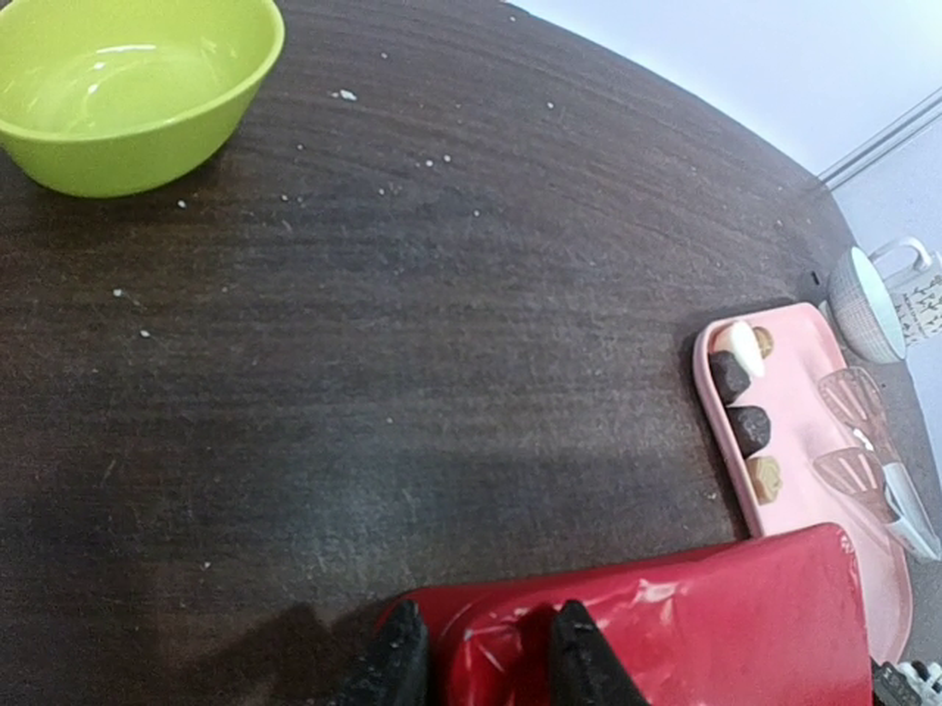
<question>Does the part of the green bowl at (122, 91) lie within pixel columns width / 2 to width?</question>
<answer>no</answer>
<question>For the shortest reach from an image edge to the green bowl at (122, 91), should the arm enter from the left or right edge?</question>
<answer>left</answer>
